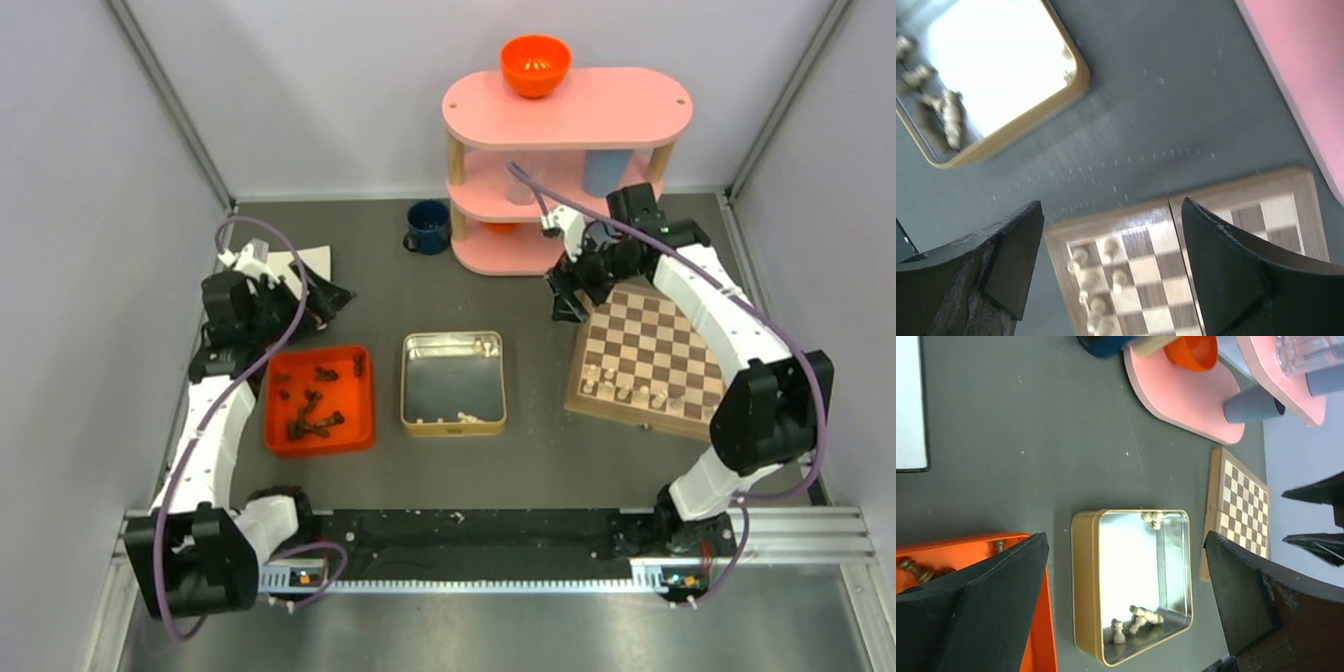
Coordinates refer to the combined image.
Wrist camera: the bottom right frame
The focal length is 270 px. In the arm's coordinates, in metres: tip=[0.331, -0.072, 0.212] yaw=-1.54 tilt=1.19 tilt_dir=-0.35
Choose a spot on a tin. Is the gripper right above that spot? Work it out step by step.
Tin: at (1083, 589)
Spot straight below the gripper: (1003, 545)
Offset right in the image ≈ 0.090 m
Offset up in the image ≈ -0.051 m
Image right, in the arm's axes = (cos(yaw), sin(yaw)) = (cos(-1.54), sin(-1.54)) = (0.031, -1.000)
Image up, in the arm's axes = (-sin(yaw), cos(yaw)) = (1.000, 0.031)
Move = offset right × image right + offset up × image up = 0.090 × (0.031, -1.000) + (-0.051) × (1.000, 0.031) = (-0.048, -0.092) m
Goal = tip + move = (0.331, -0.072) + (-0.048, -0.092) = (0.283, -0.164) m
Length of the move = √((-0.048)² + (-0.092)²) = 0.104 m
Lined up (within 0.02 m)? 0.104 ≥ 0.02, so no
